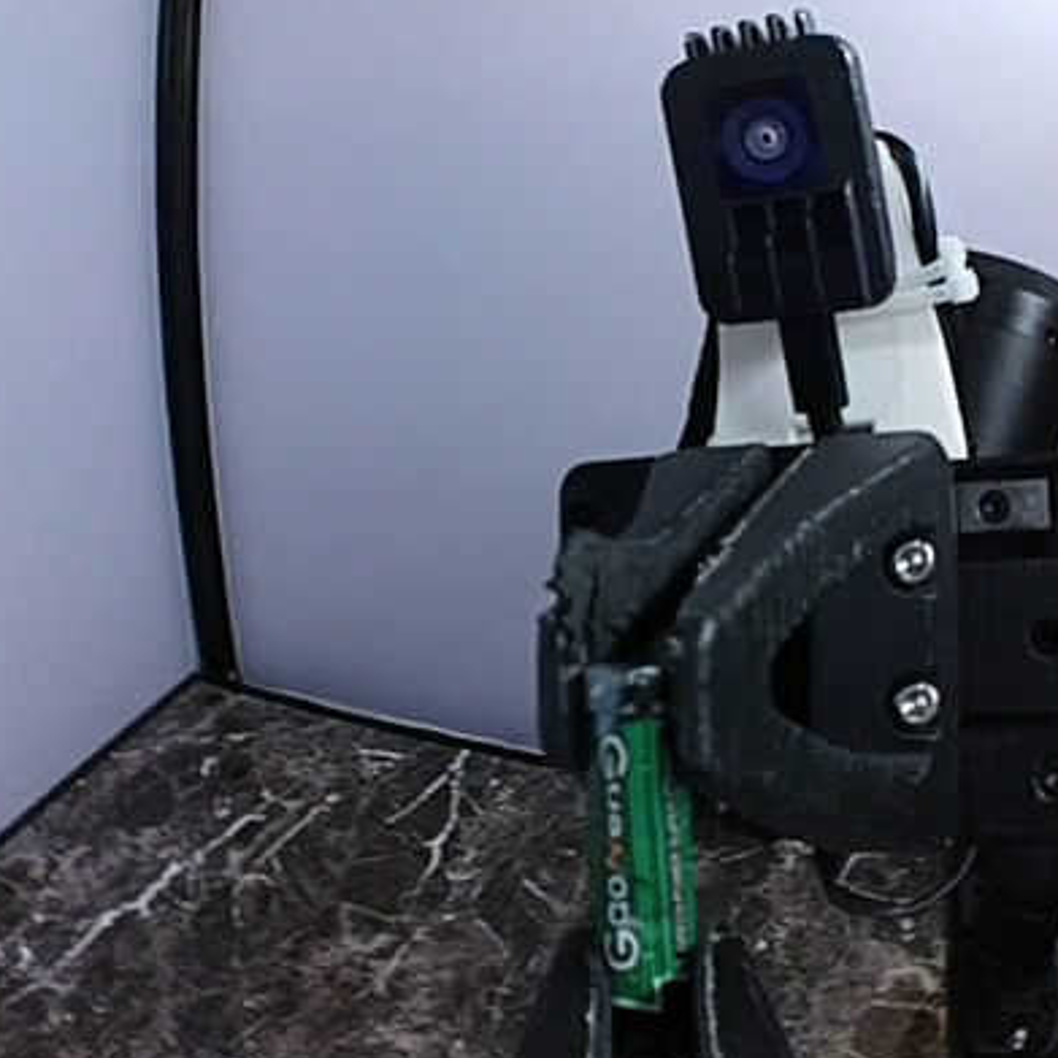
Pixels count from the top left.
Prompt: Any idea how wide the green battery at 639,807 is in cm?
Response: 1.0 centimeters

